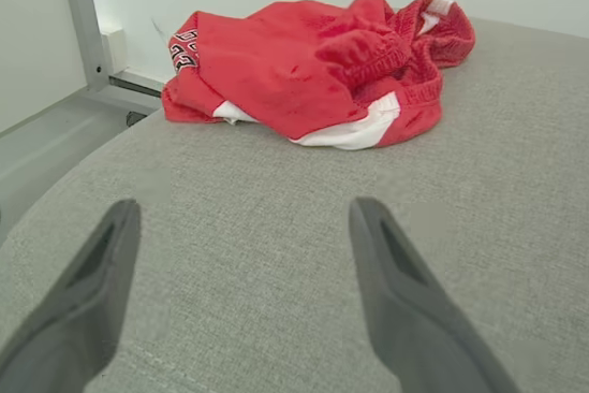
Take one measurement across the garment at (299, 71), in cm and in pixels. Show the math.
Actual span ≈ 18.4 cm
Opposite edges: (175, 71), (440, 71)
Apparent span = 440 - 175 = 265 px
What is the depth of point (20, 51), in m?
0.843
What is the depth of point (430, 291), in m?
0.083
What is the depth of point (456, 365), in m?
0.071
